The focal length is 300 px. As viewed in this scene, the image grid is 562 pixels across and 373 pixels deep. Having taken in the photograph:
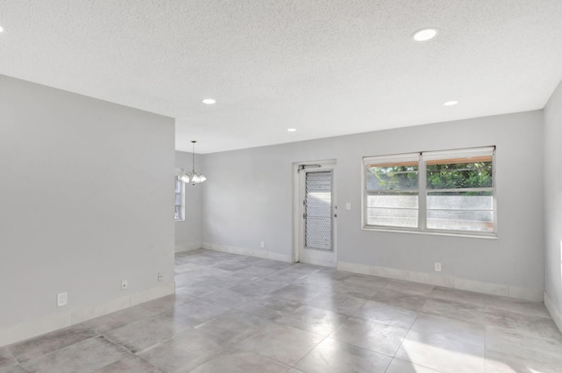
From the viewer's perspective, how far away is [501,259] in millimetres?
4128

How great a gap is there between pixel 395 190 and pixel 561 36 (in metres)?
3.16

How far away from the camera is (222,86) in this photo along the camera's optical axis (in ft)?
10.3

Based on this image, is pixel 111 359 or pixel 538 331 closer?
pixel 111 359

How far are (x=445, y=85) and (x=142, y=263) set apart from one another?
419cm

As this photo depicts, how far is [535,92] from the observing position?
3.29m

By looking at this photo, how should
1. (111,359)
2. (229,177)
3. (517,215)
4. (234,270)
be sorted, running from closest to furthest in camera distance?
1. (111,359)
2. (517,215)
3. (234,270)
4. (229,177)

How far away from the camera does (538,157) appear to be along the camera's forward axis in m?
3.93

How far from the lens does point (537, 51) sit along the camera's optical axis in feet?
7.86

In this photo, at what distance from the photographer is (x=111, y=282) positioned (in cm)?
359

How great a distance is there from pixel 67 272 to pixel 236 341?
2.01 m

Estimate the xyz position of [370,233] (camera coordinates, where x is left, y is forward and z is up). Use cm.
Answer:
(-157, 520, -82)

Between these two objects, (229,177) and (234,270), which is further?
(229,177)

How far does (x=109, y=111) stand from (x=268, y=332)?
3.18 meters

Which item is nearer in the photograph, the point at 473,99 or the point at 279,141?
the point at 473,99

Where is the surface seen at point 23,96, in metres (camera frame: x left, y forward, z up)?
(2.57, 2.96, 0.90)

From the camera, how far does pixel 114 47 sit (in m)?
2.34

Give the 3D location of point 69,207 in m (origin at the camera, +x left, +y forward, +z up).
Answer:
(2.32, 3.23, -0.24)

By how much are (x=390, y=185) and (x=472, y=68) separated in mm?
2692

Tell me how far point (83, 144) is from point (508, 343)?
4.86 metres

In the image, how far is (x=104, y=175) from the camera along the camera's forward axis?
356cm

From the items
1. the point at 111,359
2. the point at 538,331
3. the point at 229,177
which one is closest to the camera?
the point at 111,359

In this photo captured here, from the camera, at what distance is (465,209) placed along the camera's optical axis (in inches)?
177
